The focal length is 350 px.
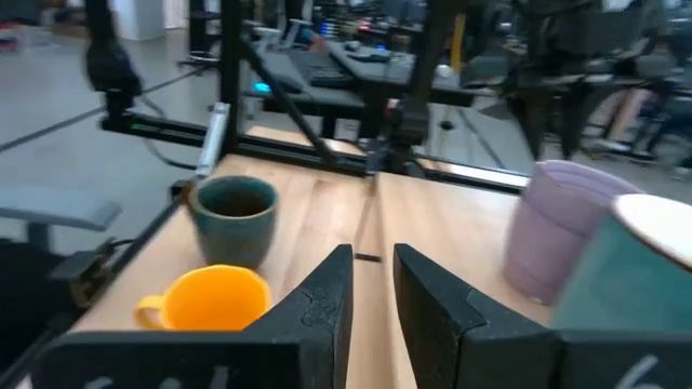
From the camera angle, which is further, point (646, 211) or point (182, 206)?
point (182, 206)

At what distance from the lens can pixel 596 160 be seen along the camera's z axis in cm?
370.2

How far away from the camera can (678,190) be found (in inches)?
132.24

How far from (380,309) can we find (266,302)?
0.633ft

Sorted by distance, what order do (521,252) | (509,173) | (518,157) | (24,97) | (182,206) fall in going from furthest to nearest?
(518,157) → (24,97) → (509,173) → (182,206) → (521,252)

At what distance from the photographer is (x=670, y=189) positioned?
3355mm

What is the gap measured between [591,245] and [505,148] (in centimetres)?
400.6

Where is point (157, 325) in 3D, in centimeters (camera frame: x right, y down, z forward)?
(-16.7, 11.5, 31.2)

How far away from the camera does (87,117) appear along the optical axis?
2.546m

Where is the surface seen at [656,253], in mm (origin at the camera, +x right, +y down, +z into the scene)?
(147, 26, 163)

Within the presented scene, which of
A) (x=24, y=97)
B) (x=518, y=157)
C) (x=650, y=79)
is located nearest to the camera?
(x=650, y=79)

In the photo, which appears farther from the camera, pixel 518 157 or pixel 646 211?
pixel 518 157

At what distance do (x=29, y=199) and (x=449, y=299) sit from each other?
100.9 centimetres

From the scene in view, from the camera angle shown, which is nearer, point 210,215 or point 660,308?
point 660,308

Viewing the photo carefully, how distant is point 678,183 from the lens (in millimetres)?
3543

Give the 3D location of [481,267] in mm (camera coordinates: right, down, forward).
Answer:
(128, 65, 325)

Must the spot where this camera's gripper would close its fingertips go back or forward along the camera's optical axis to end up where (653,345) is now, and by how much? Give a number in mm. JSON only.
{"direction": "back", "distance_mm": 74}

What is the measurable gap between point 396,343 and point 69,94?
3.860m

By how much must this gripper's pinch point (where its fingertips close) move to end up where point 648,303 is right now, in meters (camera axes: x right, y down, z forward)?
(0.137, 0.033, 0.059)

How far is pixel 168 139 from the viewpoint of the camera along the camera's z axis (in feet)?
2.522

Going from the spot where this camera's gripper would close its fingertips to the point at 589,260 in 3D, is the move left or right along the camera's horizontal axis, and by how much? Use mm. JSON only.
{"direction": "right", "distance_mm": 133}

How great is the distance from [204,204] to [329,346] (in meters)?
0.405

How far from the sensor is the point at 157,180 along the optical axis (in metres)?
2.121

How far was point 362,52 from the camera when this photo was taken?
1337 mm

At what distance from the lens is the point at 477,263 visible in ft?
1.077

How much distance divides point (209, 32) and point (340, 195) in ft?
13.505

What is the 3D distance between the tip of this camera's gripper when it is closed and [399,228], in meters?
0.253
